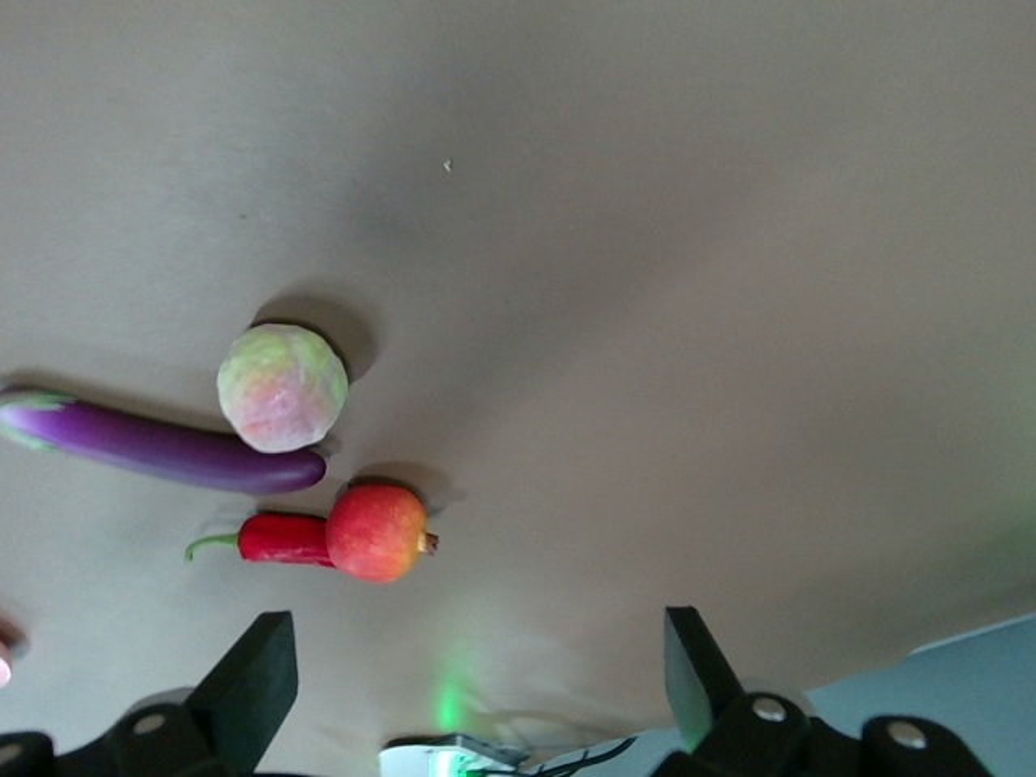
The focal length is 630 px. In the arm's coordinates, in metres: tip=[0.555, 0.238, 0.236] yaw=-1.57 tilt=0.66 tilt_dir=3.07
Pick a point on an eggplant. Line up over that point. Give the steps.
Eggplant: at (41, 420)
Going straight down, the gripper lands at: (518, 192)
Gap right in the image ≈ -0.327 m
Gap up in the image ≈ -0.151 m
Image right, in the arm's axes = (cos(yaw), sin(yaw)) = (cos(-1.57), sin(-1.57)) = (0.001, -1.000)
Image up, in the arm's axes = (-sin(yaw), cos(yaw)) = (1.000, 0.001)
Move = gap right × image right + gap up × image up = -0.327 × (0.001, -1.000) + (-0.151) × (1.000, 0.001) = (-0.151, 0.327) m
Target = tip + move = (0.555, 0.238) + (-0.151, 0.327) = (0.404, 0.565) m
Length of the move = √((-0.151)² + 0.327²) = 0.360 m
Lined up to begin with (within 0.02 m)? 0.360 ≥ 0.02, so no
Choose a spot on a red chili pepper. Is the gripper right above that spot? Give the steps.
Red chili pepper: at (275, 538)
Going straight down, the gripper lands at: (518, 192)
Gap right in the image ≈ -0.209 m
Gap up in the image ≈ -0.301 m
Image right, in the arm's axes = (cos(yaw), sin(yaw)) = (cos(-1.57), sin(-1.57)) = (0.001, -1.000)
Image up, in the arm's axes = (-sin(yaw), cos(yaw)) = (1.000, 0.001)
Move = gap right × image right + gap up × image up = -0.209 × (0.001, -1.000) + (-0.301) × (1.000, 0.001) = (-0.301, 0.209) m
Target = tip + move = (0.555, 0.238) + (-0.301, 0.209) = (0.254, 0.447) m
Length of the move = √((-0.301)² + 0.209²) = 0.366 m
Lined up (within 0.02 m)? 0.366 ≥ 0.02, so no
